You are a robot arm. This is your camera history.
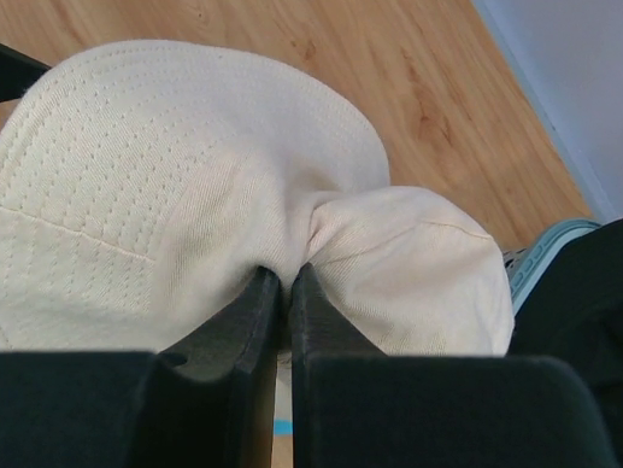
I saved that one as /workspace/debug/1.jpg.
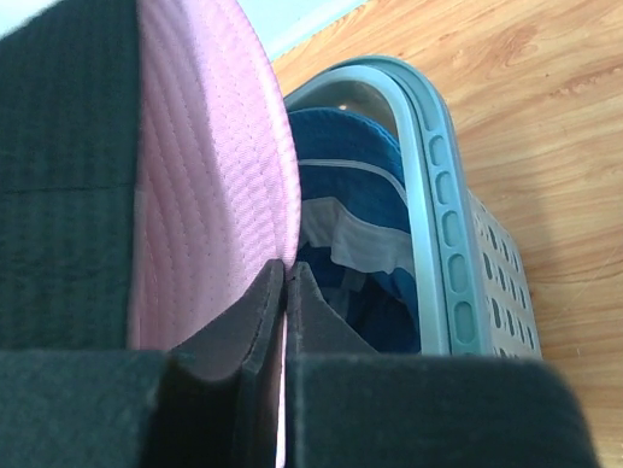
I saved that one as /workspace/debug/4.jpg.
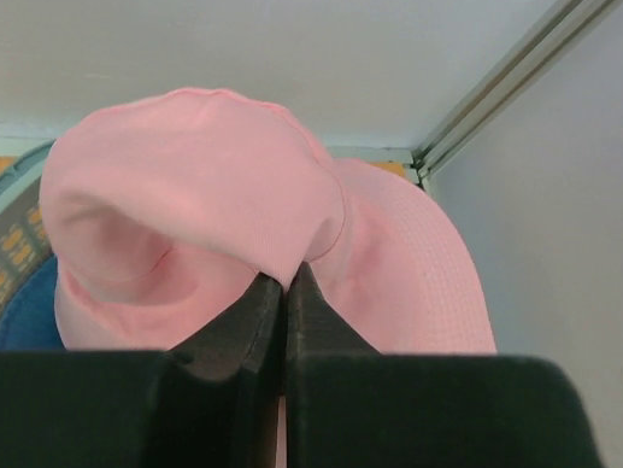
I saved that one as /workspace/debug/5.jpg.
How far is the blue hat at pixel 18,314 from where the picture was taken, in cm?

30.3cm

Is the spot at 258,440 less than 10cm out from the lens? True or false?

True

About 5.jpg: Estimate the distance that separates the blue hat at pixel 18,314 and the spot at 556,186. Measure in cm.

46.4cm

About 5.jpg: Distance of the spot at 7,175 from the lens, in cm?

26.5cm

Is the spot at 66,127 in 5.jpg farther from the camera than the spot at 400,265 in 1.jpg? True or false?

True

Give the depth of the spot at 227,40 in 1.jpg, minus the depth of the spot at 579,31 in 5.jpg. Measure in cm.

8.4cm

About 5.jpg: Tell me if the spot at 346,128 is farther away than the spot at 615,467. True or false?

True

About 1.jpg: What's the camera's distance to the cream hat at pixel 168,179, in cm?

14.9cm

